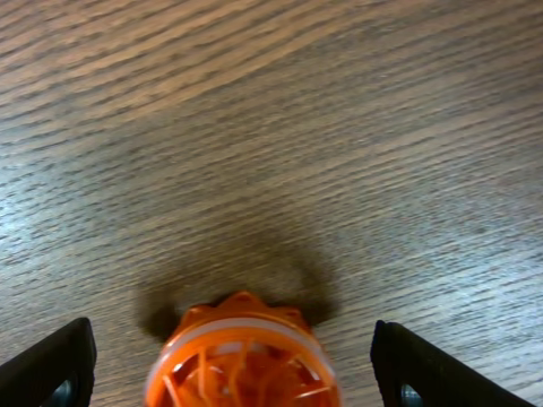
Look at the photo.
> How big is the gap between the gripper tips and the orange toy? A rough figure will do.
1 centimetre
